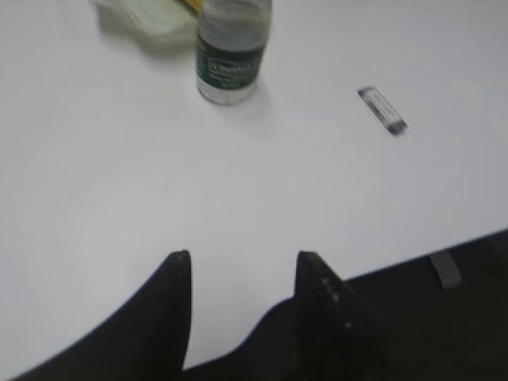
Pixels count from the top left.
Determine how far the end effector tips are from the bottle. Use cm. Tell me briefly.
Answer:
roughly 25.8 centimeters
